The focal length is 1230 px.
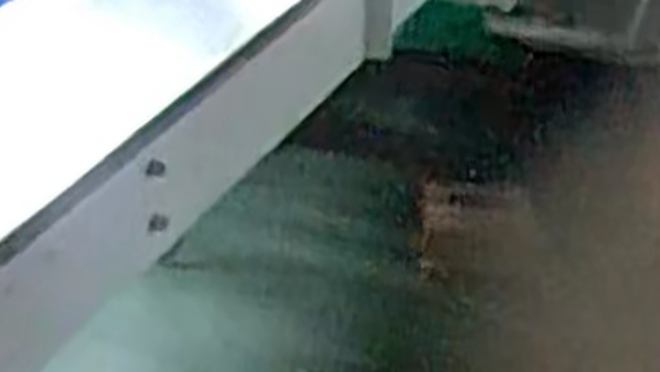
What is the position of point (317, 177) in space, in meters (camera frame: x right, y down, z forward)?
(-0.021, -0.014, 2.198)

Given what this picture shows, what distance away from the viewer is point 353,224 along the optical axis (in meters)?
2.19

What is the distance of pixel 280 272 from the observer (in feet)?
7.02

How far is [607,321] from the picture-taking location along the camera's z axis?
2033mm

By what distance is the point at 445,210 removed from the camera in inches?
86.05

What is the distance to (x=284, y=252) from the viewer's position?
2.16 meters

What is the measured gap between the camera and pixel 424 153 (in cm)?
218.4

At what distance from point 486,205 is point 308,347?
0.41 m

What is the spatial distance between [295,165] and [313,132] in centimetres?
7.1

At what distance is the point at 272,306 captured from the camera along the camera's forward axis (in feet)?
6.84

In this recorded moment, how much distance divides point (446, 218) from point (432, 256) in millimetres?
74

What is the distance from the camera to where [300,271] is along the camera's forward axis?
2142 millimetres

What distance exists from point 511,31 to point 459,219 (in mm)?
350

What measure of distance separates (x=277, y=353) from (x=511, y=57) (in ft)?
2.04

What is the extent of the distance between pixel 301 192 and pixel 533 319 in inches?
18.30

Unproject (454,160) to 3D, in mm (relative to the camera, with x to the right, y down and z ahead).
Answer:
(223, -46, 2184)

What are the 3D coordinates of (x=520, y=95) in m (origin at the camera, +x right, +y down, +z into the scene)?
(0.323, -0.152, 2.057)

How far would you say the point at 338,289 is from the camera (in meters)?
2.12
